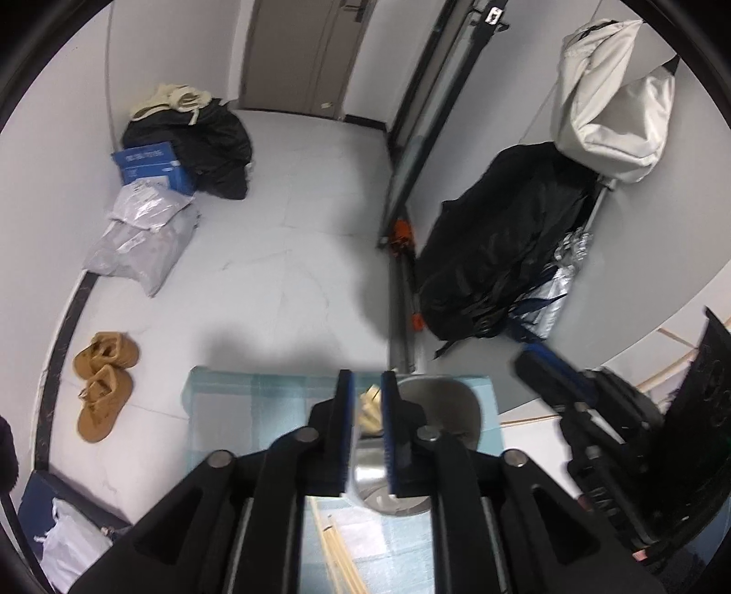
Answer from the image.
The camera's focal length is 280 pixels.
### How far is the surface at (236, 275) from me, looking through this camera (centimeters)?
Around 89.5 cm.

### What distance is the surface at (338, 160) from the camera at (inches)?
Around 59.3 in.

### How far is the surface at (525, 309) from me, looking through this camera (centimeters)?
Around 41.9 cm.

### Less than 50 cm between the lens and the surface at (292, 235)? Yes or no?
No.

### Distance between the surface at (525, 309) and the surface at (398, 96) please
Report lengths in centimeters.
Around 208.9 cm.

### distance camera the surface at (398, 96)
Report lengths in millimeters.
Around 1696 mm.

